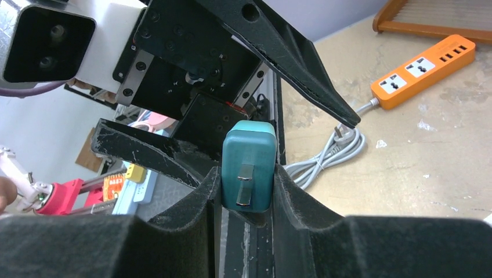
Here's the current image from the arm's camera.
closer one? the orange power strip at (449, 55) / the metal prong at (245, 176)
metal prong
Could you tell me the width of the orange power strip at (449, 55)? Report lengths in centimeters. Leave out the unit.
5.6
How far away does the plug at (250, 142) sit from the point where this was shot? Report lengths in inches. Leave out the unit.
4.8
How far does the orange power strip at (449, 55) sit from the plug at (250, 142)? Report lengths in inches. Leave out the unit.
18.0
